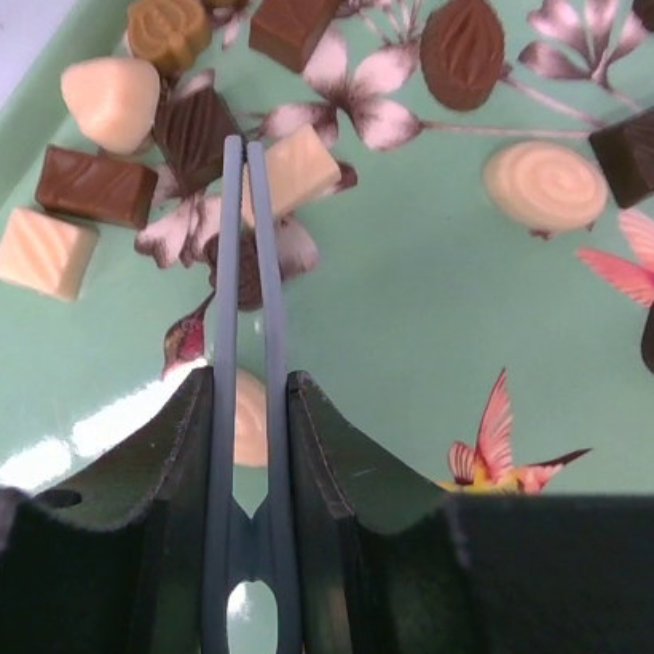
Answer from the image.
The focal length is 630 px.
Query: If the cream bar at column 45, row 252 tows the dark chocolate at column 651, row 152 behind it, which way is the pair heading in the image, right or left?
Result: left
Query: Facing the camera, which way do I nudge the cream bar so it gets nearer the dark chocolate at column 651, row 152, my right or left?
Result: left
